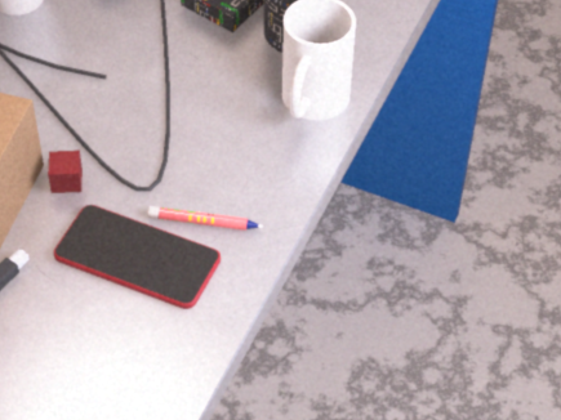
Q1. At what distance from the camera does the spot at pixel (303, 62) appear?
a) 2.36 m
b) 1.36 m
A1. b

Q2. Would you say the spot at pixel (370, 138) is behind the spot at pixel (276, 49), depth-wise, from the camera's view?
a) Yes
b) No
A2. a

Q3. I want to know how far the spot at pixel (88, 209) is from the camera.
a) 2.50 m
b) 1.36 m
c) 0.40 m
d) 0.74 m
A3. b

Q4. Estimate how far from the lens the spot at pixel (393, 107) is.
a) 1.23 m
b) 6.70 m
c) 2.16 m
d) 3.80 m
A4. c

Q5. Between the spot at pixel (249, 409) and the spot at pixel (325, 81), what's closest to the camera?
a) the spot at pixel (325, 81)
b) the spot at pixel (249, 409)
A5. a

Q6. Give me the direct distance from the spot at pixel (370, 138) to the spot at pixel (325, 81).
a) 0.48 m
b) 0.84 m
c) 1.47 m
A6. b

